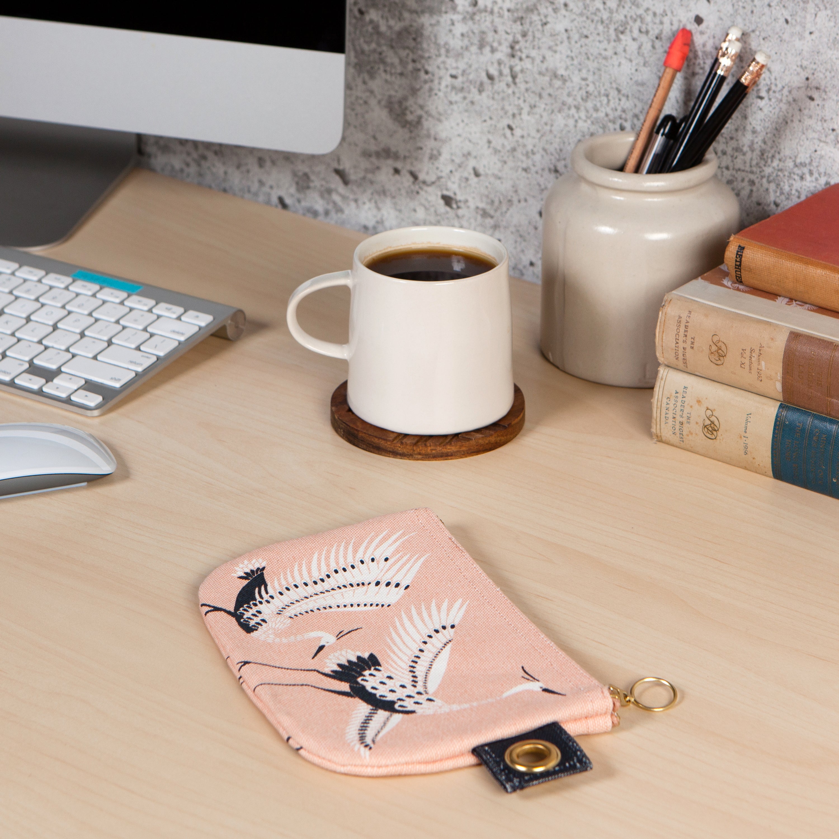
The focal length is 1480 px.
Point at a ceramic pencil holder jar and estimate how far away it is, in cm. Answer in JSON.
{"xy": [624, 257], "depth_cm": 80.4}
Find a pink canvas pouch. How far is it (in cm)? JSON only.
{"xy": [391, 650], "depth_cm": 64.6}
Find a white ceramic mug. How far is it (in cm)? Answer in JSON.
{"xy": [422, 337], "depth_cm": 75.5}
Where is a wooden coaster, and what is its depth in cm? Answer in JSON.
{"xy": [427, 442], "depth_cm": 77.9}
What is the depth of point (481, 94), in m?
0.966
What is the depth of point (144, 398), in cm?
83.5
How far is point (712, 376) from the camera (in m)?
0.755
